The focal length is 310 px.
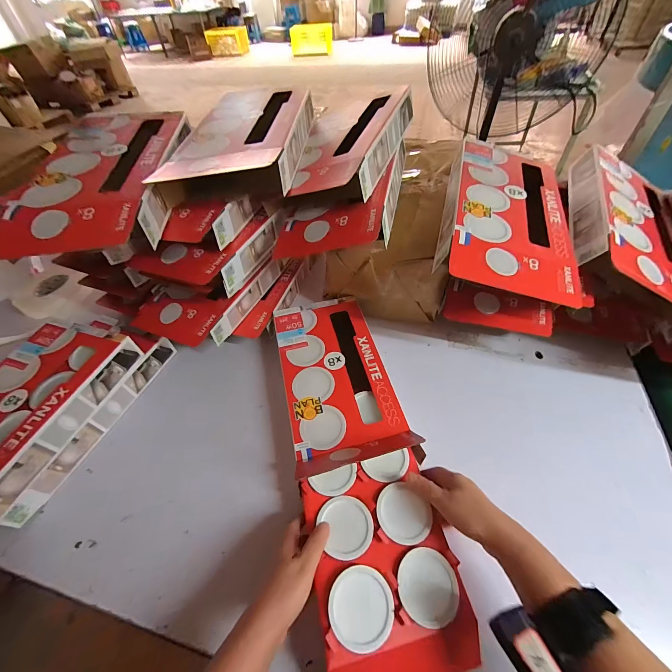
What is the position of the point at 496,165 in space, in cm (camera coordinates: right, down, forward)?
(30.4, -32.2, 57.7)

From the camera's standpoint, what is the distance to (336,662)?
0.315 m

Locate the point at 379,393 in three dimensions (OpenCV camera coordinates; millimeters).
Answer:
(74, 98, 517)

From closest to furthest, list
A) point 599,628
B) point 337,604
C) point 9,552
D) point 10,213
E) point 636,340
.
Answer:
point 599,628 < point 337,604 < point 10,213 < point 9,552 < point 636,340

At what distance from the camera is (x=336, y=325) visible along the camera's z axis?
2.029ft

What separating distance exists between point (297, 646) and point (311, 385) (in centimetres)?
33.4

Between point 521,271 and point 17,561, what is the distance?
855 millimetres

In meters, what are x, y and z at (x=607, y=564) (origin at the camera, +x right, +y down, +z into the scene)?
(0.381, 0.321, 0.429)

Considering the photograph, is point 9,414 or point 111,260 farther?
point 111,260

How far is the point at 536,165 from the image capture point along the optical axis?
0.610 m

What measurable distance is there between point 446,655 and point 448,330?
52.6cm

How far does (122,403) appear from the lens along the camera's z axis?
582 mm

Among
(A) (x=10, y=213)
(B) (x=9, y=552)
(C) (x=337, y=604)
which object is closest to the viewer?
(C) (x=337, y=604)

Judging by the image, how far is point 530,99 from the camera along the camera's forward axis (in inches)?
54.09

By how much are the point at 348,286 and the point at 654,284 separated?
48.5 cm

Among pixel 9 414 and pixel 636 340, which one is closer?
pixel 9 414

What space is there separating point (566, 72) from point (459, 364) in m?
2.376

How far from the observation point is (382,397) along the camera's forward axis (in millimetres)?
512

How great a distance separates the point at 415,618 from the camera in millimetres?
340

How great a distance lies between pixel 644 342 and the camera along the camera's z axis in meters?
0.584

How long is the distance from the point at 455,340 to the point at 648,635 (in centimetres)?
48.1

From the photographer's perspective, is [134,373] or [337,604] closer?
[337,604]

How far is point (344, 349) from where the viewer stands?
0.581m
